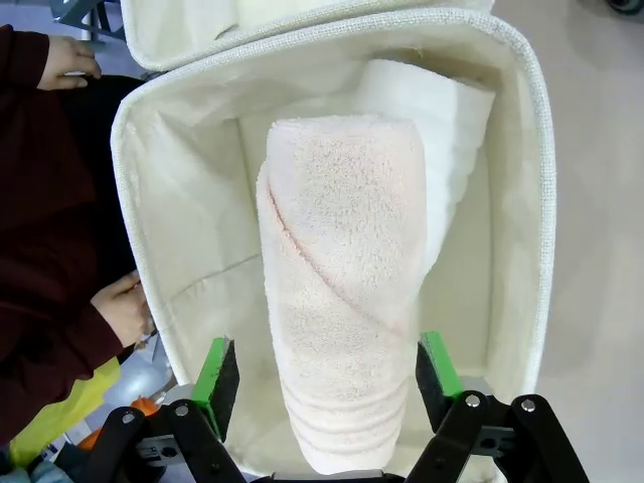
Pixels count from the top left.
[INFO] the spot at (544, 443) depth value: 7.2 cm.
[INFO] depth reading for the white towel at (458, 141): 18.8 cm.
[INFO] range to the spot at (150, 176): 20.5 cm.
[INFO] the spot at (459, 16) depth value: 11.4 cm.
[INFO] lens-to-spot at (263, 369) distance: 32.3 cm.
[INFO] d(the spot at (263, 369), the white towel at (458, 141)): 25.5 cm.
[INFO] foreground pick, the spot at (446, 22) vs the spot at (577, 236): The spot at (446, 22).
[INFO] the spot at (243, 173) observed depth: 29.2 cm.
